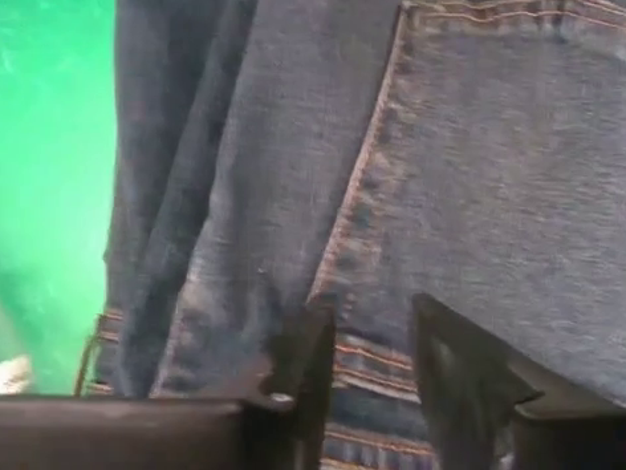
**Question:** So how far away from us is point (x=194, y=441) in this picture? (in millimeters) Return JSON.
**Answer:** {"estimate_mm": 36}

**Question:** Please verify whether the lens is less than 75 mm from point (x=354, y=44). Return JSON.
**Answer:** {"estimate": false}

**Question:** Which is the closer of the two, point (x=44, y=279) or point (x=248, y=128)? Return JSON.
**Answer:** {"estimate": "point (x=248, y=128)"}

